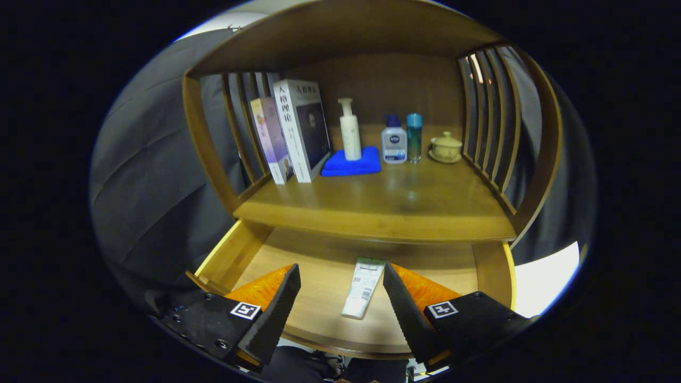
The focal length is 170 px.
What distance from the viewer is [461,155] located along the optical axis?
401 millimetres

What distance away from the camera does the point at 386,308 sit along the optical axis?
8.87 inches

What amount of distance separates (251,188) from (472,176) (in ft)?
1.70

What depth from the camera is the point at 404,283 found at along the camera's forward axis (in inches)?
4.03

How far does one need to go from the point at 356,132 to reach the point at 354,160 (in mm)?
80

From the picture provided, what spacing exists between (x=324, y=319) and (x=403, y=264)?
0.597 ft

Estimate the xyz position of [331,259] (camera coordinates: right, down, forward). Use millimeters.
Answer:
(-25, 139, 326)

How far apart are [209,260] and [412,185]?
42.7 centimetres

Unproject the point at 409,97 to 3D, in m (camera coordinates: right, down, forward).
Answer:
(0.172, -0.308, 0.362)

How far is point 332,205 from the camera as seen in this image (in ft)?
1.00

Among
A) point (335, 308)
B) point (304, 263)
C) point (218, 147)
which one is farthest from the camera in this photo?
point (218, 147)

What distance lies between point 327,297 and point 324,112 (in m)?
0.53

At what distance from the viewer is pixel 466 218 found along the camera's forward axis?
218mm

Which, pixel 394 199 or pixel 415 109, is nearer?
pixel 394 199

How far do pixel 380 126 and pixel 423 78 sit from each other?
0.21 metres

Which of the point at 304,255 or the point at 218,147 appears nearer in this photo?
the point at 304,255

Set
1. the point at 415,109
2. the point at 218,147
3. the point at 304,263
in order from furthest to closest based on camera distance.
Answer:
the point at 218,147, the point at 415,109, the point at 304,263

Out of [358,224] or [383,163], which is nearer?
[358,224]

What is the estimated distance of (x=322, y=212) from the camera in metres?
0.29

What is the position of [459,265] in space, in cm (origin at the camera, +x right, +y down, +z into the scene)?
(21.9, 14.6, 25.3)

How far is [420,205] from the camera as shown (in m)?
0.27

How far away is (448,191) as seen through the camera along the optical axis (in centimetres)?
28.5

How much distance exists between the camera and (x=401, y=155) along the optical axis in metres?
0.39
